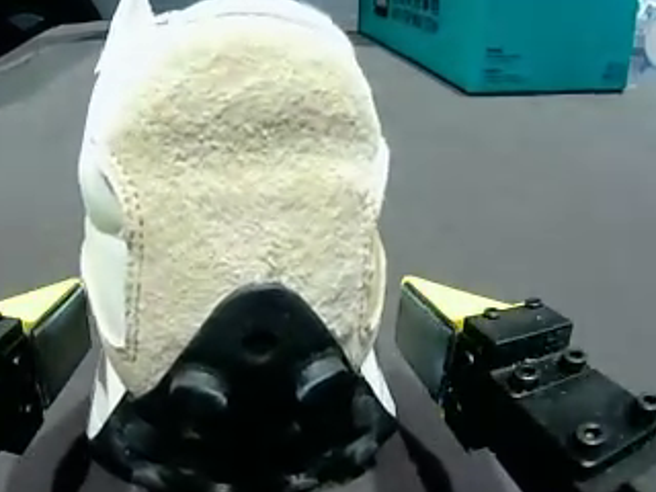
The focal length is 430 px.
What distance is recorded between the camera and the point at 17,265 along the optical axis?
6.70 inches

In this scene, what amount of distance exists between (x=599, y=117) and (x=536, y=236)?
0.275 meters

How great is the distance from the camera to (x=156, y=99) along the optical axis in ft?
0.183

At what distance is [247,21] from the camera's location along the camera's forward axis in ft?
0.176

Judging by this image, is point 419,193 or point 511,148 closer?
point 419,193

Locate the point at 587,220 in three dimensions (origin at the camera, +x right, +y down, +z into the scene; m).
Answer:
(0.163, -0.004, 0.238)

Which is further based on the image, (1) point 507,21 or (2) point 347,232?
(1) point 507,21

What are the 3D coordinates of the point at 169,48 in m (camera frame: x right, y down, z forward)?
(-0.022, -0.028, 0.054)

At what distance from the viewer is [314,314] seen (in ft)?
0.222

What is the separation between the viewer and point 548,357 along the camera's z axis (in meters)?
0.079

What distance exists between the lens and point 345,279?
71 mm

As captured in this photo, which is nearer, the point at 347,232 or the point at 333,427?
the point at 347,232

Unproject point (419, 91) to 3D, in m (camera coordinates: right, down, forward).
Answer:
(0.099, -0.155, 0.426)

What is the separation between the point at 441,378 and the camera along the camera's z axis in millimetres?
97

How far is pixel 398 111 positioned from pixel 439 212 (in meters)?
0.163

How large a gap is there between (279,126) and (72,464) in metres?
0.121

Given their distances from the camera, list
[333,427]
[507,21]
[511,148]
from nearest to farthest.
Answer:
[333,427] → [511,148] → [507,21]

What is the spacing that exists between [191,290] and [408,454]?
99 mm

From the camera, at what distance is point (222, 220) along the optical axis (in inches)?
2.45

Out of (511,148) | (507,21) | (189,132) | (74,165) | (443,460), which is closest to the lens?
(189,132)

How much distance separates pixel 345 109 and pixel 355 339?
0.043m

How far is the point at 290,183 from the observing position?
2.48 inches

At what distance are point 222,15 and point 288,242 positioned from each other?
0.035 meters
